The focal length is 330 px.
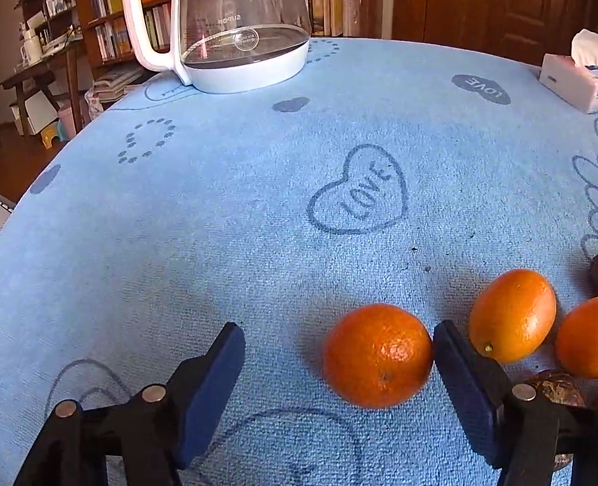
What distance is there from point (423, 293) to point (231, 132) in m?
0.189

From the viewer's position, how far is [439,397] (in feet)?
0.377

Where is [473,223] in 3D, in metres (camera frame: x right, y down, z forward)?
(0.100, -0.012, 0.173)

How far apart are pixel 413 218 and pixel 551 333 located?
99 mm

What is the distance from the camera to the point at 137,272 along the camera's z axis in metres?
0.168

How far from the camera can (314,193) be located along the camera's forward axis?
0.197 m

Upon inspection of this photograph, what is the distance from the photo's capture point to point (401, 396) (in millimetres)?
101

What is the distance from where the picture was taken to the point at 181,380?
0.080 m

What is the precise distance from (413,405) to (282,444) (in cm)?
5.3

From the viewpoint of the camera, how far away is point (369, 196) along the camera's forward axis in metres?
0.193

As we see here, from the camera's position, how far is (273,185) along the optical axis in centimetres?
20.4

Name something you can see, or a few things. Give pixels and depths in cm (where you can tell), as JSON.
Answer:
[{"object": "glass kettle", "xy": [240, 12]}, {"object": "orange mandarin", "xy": [377, 355], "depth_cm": 10.0}, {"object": "tissue pack", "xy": [585, 80], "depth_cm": 24.7}]

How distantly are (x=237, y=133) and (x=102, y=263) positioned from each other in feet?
0.463

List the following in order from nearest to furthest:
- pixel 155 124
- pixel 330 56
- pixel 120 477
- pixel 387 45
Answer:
pixel 120 477 → pixel 155 124 → pixel 330 56 → pixel 387 45

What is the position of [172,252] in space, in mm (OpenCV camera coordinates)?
(-71, 5, 175)

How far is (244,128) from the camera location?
25.2cm

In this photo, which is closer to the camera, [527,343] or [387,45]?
[527,343]

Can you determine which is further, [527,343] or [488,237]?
[488,237]
